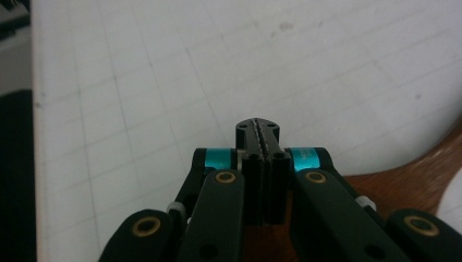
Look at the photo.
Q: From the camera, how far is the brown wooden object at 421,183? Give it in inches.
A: 4.0 in
